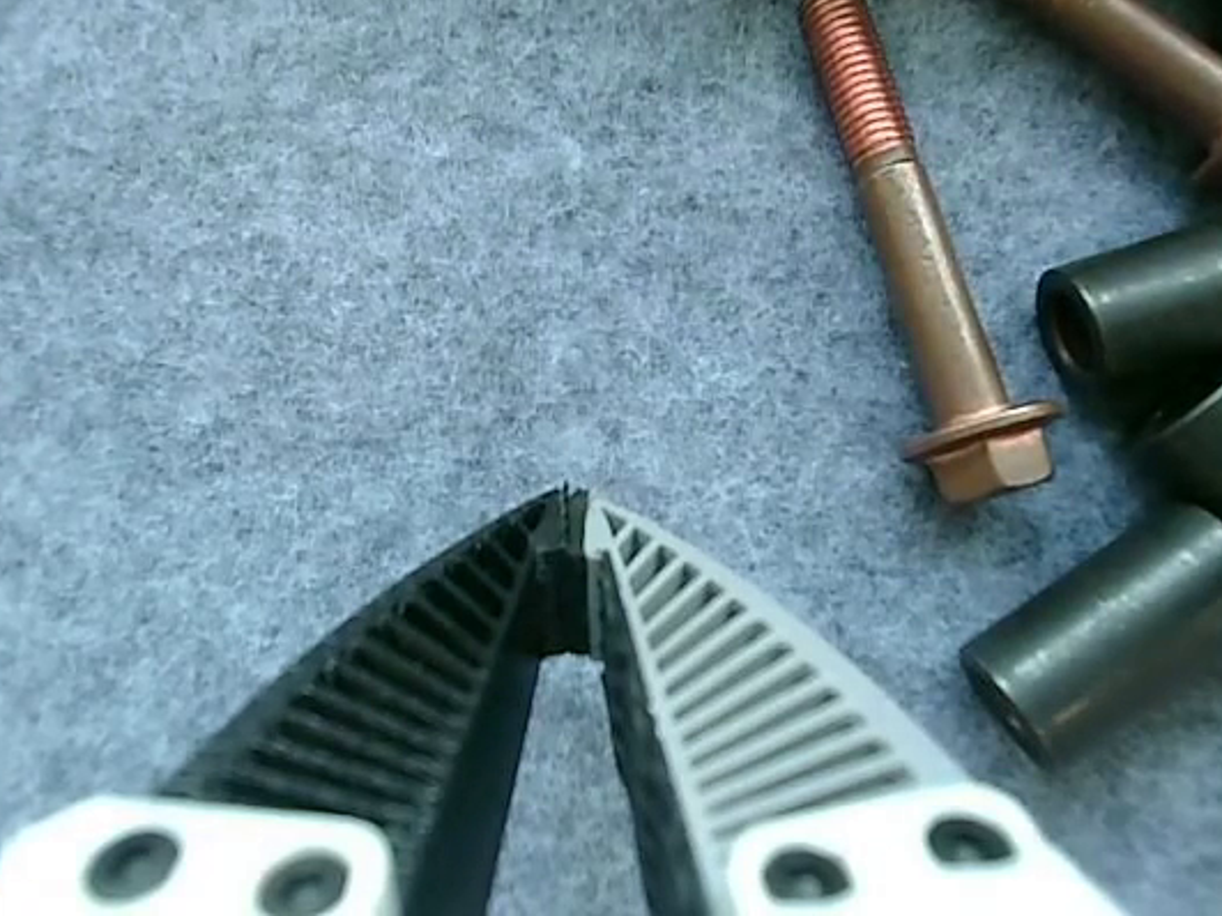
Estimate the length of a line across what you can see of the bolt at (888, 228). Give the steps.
True span ≈ 6.0 cm
Endpoints: (815, 68), (1007, 489)
Apparent span = sqrt((1007 - 815)^2 + (489 - 68)^2) = 463 px
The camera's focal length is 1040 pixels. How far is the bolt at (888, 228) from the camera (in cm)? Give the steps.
Depth = focal length * true span / apparent span = 1040 * 6.0 / 463 = 13.5 cm
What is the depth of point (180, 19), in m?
0.143
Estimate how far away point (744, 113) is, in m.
0.140
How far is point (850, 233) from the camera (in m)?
0.137
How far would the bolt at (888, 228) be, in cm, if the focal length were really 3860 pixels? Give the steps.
Depth = focal length * true span / apparent span = 3860 * 6.0 / 463 = 50.0 cm
